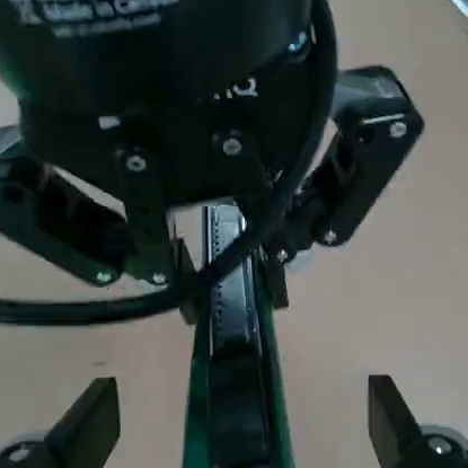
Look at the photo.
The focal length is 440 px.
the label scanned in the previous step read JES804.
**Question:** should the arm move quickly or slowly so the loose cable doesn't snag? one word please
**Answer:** slowly

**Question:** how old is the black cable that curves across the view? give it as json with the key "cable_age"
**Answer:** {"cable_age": "can't tell from the photo"}

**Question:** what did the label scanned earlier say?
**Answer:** the label scanned earlier said JES804.

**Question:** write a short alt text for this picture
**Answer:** a black robot gripper with a looping cable above a long, narrow item on a tan surface.

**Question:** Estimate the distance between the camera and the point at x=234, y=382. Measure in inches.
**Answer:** 5 inches

